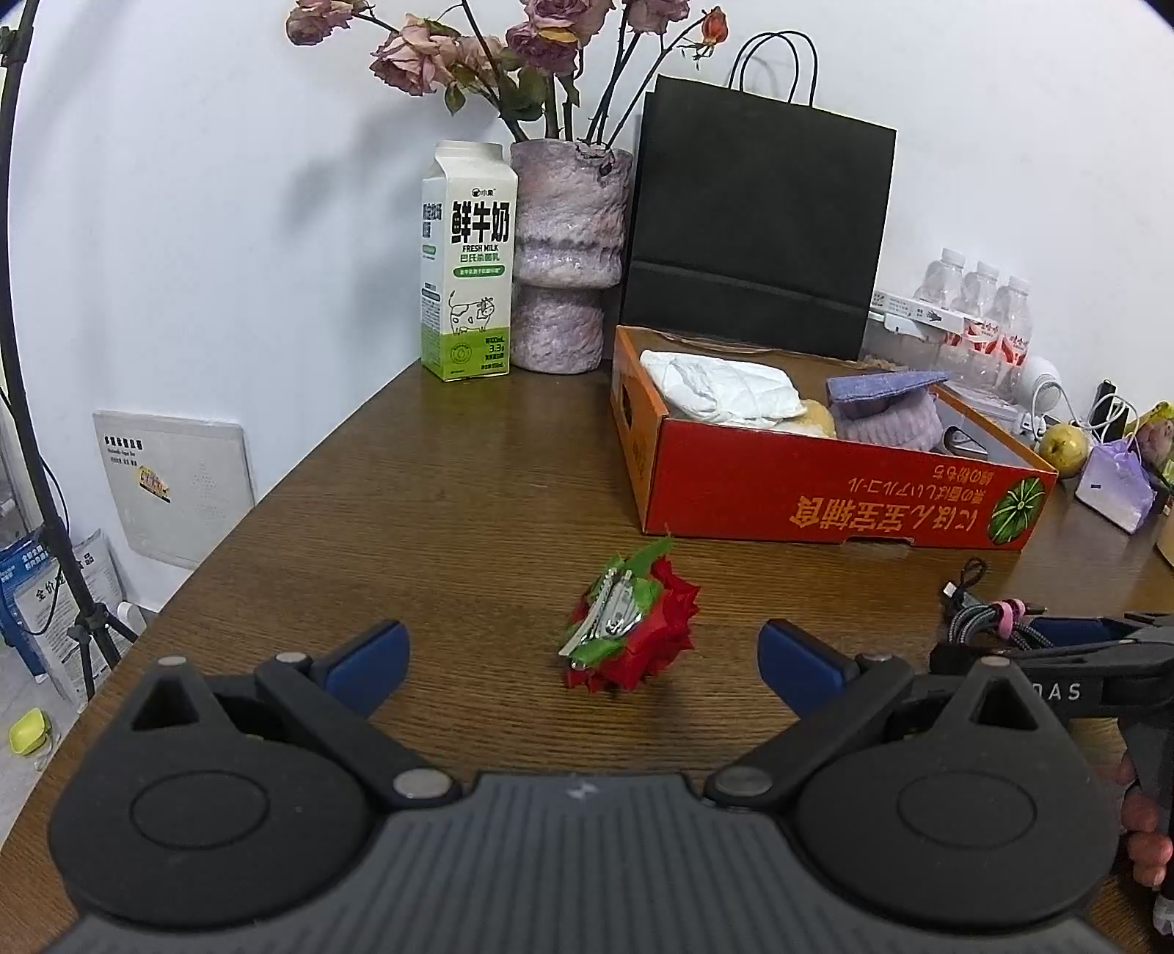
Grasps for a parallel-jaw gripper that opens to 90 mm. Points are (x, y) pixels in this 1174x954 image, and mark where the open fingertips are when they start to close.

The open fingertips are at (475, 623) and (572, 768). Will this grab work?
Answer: No

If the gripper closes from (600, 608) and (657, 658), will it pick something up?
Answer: No

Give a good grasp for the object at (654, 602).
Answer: [[555, 621], [712, 650]]

